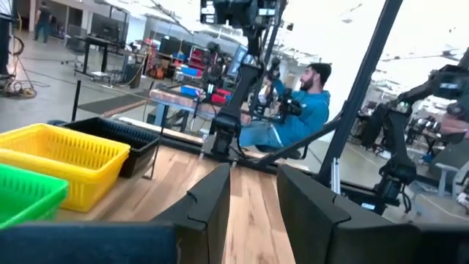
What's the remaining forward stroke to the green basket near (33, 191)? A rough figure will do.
Around 13 cm
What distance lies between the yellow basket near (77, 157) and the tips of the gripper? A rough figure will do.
Around 40 cm
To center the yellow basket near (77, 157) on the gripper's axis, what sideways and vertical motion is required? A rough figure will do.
28 cm left and 12 cm down
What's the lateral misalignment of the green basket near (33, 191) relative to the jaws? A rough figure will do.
24 cm left
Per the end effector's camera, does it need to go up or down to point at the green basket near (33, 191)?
Down
